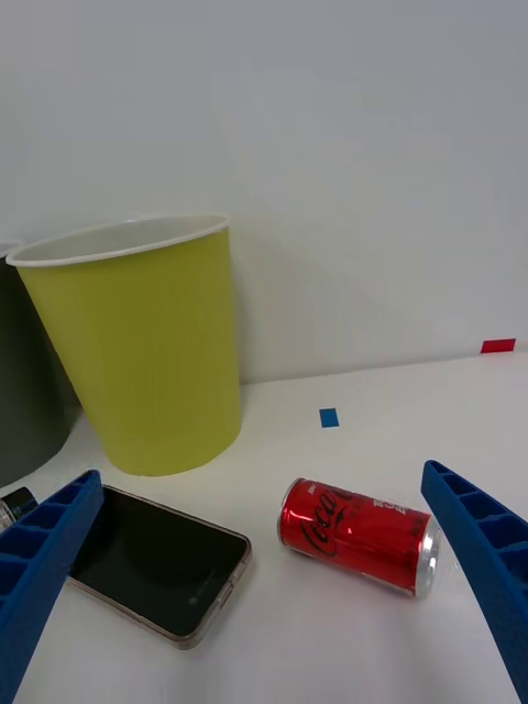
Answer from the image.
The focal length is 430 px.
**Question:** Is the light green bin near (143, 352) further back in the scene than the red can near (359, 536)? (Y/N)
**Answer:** Y

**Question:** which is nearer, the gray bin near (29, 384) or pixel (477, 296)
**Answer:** gray bin near (29, 384)

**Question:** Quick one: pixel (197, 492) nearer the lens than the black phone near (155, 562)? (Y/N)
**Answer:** N

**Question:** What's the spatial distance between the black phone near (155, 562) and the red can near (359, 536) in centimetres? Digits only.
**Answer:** 14.0

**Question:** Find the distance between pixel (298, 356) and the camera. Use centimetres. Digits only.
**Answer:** 57.9

